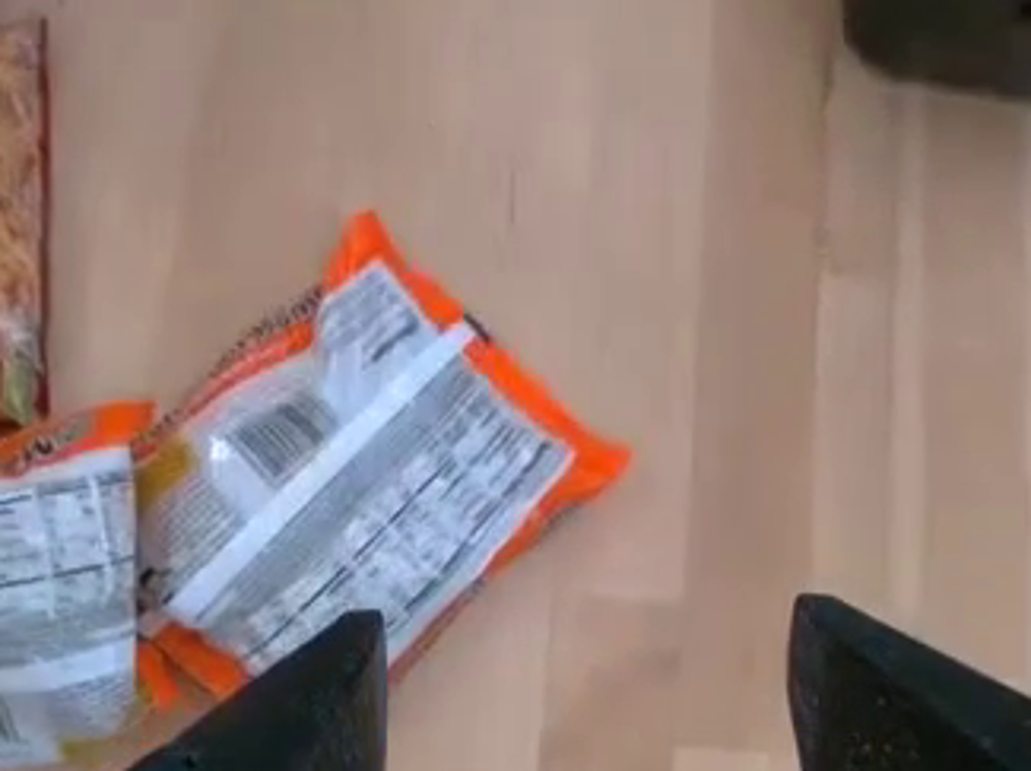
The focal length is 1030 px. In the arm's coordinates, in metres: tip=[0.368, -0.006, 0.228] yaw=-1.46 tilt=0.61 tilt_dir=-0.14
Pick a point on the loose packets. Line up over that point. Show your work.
Loose packets: pixel (366, 490)
Spot straight below the gripper: (389, 702)
Error right in the picture ≈ -0.012 m
Error up in the picture ≈ 0.062 m
Picture right, in the arm's axes = (cos(yaw), sin(yaw)) = (cos(-1.46), sin(-1.46)) = (0.111, -0.994)
Picture up, in the arm's axes = (-sin(yaw), cos(yaw)) = (0.994, 0.111)
Move = error right × picture right + error up × picture up = -0.012 × (0.111, -0.994) + 0.062 × (0.994, 0.111) = (0.060, 0.019) m
New position = tip + move = (0.368, -0.006) + (0.060, 0.019) = (0.428, 0.013) m
Distance to move = √(0.060² + 0.019²) = 0.063 m
Lined up before moving (within 0.02 m)? 0.063 ≥ 0.02, so no
